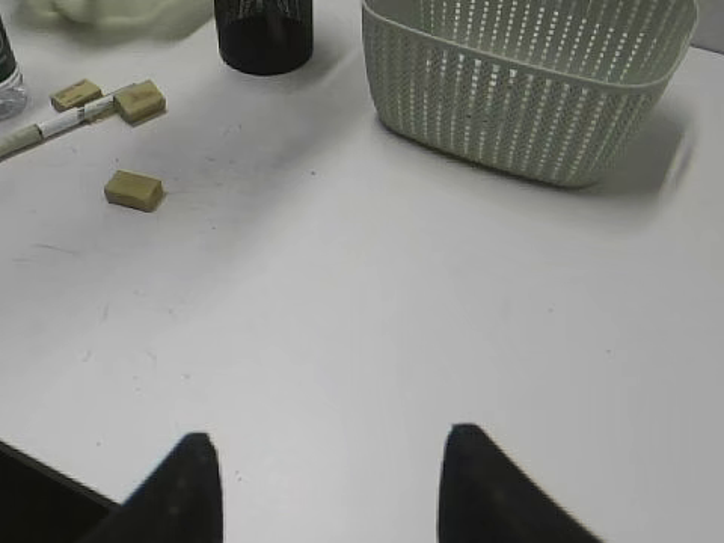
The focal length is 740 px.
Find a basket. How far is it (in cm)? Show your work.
Location: (527, 68)
Endpoints: (371, 94), (662, 94)
Span in the image = 662 − 371 = 291 px
Physical span ≈ 19.1 cm
Depth = focal length × physical span / span in the image = 740 × 19.1 / 291 = 48.6 cm
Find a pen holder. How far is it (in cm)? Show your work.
Location: (264, 30)
Endpoints: (217, 38), (312, 38)
Span in the image = 312 − 217 = 95 px
Physical span ≈ 7.6 cm
Depth = focal length × physical span / span in the image = 740 × 7.6 / 95 = 59.2 cm
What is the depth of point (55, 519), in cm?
109.2
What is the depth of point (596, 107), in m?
0.448
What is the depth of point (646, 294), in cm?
45.3
